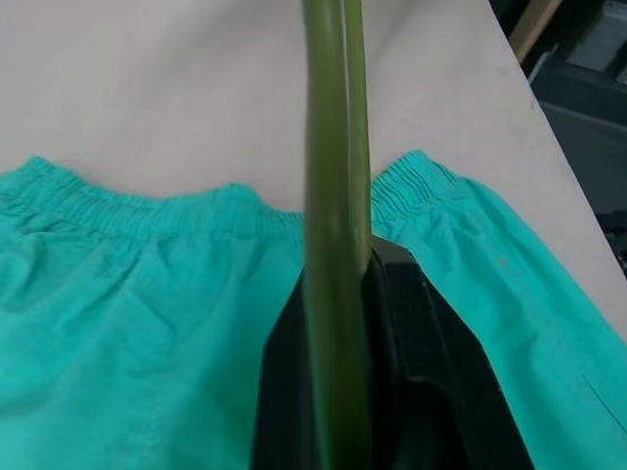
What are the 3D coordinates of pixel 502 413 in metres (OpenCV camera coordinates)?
(0.025, 0.024, 0.061)

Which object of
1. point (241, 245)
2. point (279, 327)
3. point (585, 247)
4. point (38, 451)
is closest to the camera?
point (279, 327)

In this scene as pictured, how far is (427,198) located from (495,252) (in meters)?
0.04

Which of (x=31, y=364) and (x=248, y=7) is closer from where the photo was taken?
(x=31, y=364)

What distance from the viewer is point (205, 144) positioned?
23.9 cm

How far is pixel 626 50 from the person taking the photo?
1047 mm

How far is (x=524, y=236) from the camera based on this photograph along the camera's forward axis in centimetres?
21.2

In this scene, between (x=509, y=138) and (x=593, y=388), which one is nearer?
(x=593, y=388)

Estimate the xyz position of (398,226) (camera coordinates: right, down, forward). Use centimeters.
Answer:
(3.8, -0.4, 20.7)

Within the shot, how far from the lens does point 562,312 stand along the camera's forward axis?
0.20 metres

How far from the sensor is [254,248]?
0.18 metres

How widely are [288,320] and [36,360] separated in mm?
127

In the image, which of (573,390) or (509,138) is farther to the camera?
(509,138)

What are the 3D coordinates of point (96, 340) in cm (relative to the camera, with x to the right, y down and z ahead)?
(-7.7, 3.7, 15.8)

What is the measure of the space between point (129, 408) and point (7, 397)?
0.04 metres

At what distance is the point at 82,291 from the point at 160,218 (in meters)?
0.04

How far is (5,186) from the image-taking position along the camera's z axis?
0.20 metres

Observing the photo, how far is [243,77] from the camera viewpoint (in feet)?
0.89

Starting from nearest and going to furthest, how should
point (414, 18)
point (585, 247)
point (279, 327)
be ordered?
point (279, 327) → point (585, 247) → point (414, 18)

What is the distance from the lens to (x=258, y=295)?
0.569ft

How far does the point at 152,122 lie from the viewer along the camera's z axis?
0.794ft

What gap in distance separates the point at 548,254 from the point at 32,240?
223mm
